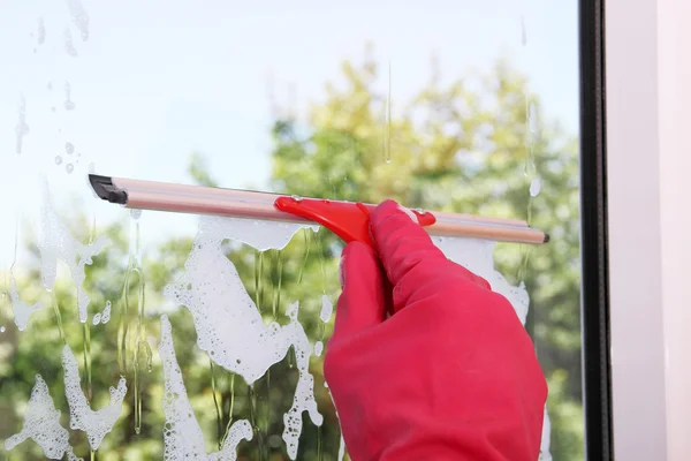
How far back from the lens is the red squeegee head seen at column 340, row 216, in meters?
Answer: 0.665 m
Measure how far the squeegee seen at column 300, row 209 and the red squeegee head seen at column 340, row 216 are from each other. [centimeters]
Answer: 2.4 cm
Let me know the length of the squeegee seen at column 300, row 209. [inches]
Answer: 10.3 in
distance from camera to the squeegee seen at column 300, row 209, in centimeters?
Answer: 65.9 cm
